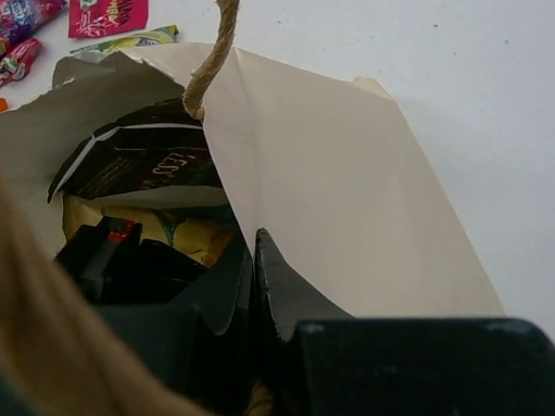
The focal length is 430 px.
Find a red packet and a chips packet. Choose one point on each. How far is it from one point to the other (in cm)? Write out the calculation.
Red packet: pixel (114, 7), depth ≈ 55.3 cm
Chips packet: pixel (15, 3), depth ≈ 54.2 cm
Gap across the image ≈ 12.4 cm
Depth gap = 55.3 − 54.2 = 1.1 cm
Straight-line distance = √(gap across the image² + depth gap²) = √(12.4² + 1.1²) = 12.4 cm
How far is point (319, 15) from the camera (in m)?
0.506
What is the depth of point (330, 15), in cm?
50.3
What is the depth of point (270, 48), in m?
0.505
